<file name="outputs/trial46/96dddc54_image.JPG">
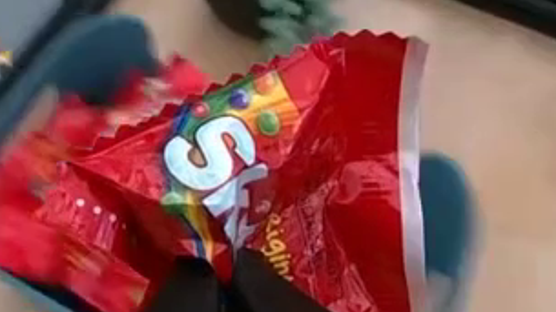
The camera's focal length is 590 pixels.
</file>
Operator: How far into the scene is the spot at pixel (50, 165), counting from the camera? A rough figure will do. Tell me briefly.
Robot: Its depth is about 245mm.
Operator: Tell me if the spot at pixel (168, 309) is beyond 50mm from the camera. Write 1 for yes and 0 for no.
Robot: 1
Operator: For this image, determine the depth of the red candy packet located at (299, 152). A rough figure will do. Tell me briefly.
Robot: Roughly 116mm.
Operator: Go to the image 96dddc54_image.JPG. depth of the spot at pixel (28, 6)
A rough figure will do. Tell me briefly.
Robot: 1414mm, roughly.
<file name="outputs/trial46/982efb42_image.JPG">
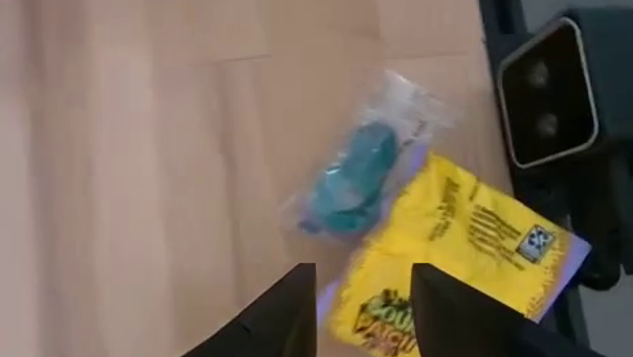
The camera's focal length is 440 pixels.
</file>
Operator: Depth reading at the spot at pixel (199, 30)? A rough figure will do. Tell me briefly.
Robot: Maybe 181mm.
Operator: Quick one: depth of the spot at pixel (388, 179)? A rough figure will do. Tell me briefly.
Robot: It's 170mm away.
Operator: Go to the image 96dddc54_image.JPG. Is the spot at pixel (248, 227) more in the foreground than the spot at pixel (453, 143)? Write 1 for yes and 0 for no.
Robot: 1
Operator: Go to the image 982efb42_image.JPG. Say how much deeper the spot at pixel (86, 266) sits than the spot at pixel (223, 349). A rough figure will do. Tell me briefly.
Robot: Around 97mm, I think.
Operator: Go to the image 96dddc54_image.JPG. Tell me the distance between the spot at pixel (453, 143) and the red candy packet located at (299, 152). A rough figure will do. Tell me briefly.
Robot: About 282mm apart.
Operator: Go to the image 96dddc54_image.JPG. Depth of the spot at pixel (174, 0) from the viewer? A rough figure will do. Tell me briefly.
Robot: Roughly 394mm.
